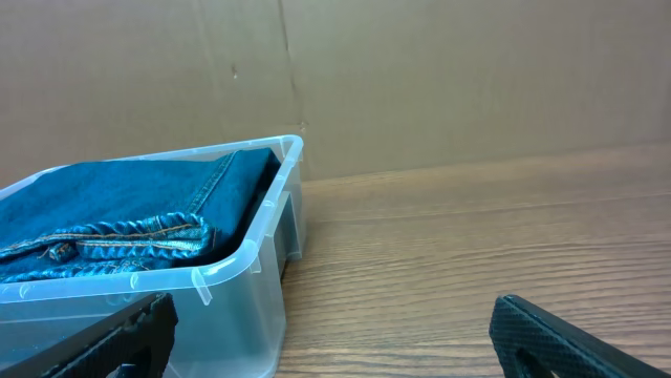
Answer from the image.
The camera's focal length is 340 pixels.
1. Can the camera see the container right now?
yes
